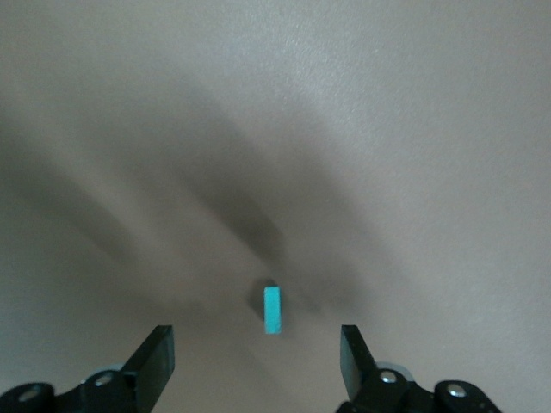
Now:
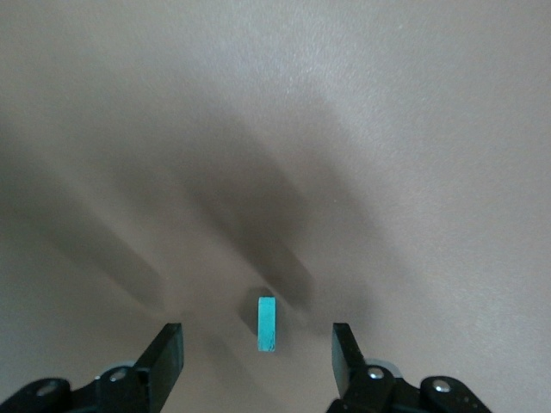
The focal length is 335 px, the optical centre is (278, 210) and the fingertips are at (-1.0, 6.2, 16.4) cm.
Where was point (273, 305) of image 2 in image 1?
[277, 293]
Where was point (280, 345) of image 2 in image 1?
[285, 328]
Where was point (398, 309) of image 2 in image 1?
[391, 297]
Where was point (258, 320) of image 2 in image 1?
[265, 307]
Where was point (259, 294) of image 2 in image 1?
[264, 284]
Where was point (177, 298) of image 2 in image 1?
[182, 283]
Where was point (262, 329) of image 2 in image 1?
[268, 315]
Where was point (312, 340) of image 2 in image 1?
[314, 323]
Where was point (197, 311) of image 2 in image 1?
[202, 296]
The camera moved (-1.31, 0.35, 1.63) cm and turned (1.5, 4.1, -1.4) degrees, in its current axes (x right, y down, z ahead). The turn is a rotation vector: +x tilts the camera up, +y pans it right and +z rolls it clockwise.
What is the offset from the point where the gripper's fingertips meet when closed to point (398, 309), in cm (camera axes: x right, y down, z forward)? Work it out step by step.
In image 1: (391, 297)
Lens distortion: small
With the camera's turn undone = (391, 297) rotated by (-1.5, -4.1, 1.4) degrees = (363, 307)
Parallax in x = 363 − 398 = -35 px
Pixels from centre = 363 − 278 = 85 px
Depth = (focal length × move right − pixels from centre × move ahead) / parallax = (335 × (-1.31) − 85 × 1.63) / (-35) = (-438.85 − 138.55) / (-35) = -577.4 / (-35) = 16.5 cm
Right of the camera = (x − centre x) × depth / focal length = (398 − 278) × 16.5 / 335 = 5.9 cm
Down from the camera = (y − centre y) × depth / focal length = (309 − 210) × 16.5 / 335 = 4.9 cm
From the fingertips = (right, down, depth) − fingertips = (5.9, 4.9, 16.5) − (-1.0, 6.2, 16.4) = (6.9, -1.3, 0.1) cm
Would the fingertips close on that exact spot? no
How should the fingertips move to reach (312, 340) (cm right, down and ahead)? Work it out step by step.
In image 1: (314, 323)
Lens distortion: small
With the camera's turn undone = (314, 323) rotated by (-1.5, -4.1, 1.4) degrees = (287, 333)
Parallax in x = 287 − 312 = -25 px
Pixels from centre = 287 − 278 = 9 px
Depth = (focal length × move right − pixels from centre × move ahead) / parallax = (335 × (-1.31) − 9 × 1.63) / (-25) = (-438.85 − 14.67) / (-25) = -453.52 / (-25) = 18.1 cm
Right of the camera = (x − centre x) × depth / focal length = (312 − 278) × 18.1 / 335 = 1.8 cm
Down from the camera = (y − centre y) × depth / focal length = (340 − 210) × 18.1 / 335 = 7.0 cm
From the fingertips = (right, down, depth) − fingertips = (1.8, 7.0, 18.1) − (-1.0, 6.2, 16.4) = (2.8, 0.8, 1.7) cm
Would the fingertips close on that exact spot? no
